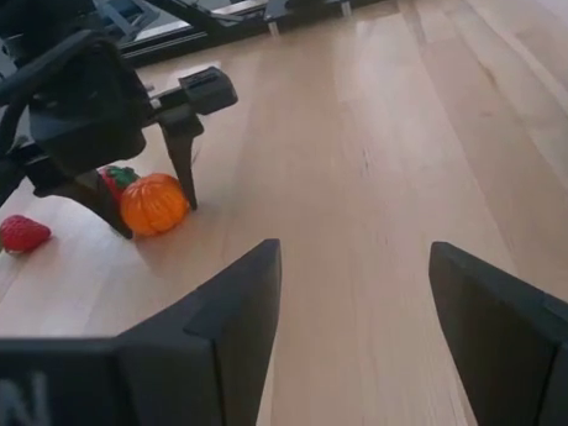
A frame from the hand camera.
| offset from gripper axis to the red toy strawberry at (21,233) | 271 millimeters to the left, 92 millimeters down. |
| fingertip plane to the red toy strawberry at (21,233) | 219 millimeters. |
